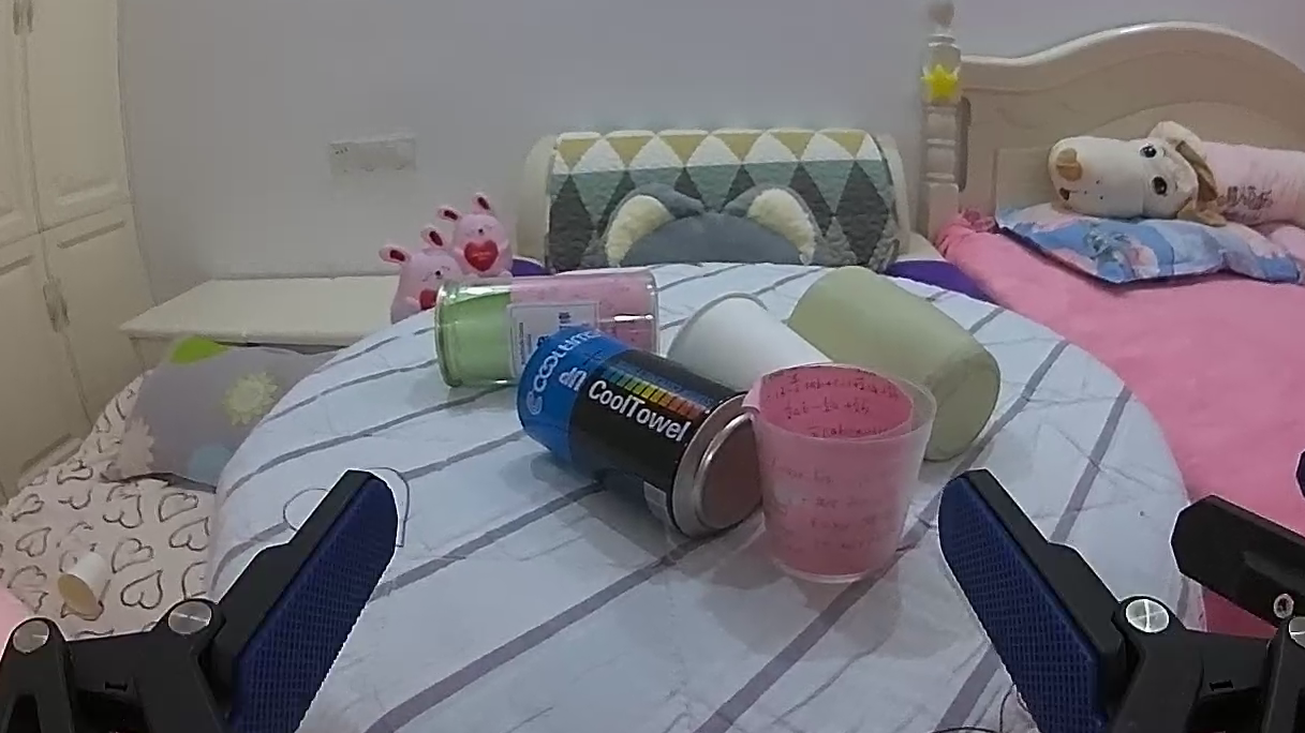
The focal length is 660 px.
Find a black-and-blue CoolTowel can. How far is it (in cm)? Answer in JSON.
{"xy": [663, 433], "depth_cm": 24.7}
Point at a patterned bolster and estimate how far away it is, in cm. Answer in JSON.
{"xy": [841, 171], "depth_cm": 120.1}
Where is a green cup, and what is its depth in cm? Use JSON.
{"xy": [859, 317], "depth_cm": 32.3}
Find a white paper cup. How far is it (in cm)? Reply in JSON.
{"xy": [733, 341], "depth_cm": 31.3}
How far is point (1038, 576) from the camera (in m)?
0.073
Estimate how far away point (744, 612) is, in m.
0.213
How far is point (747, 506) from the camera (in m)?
0.265
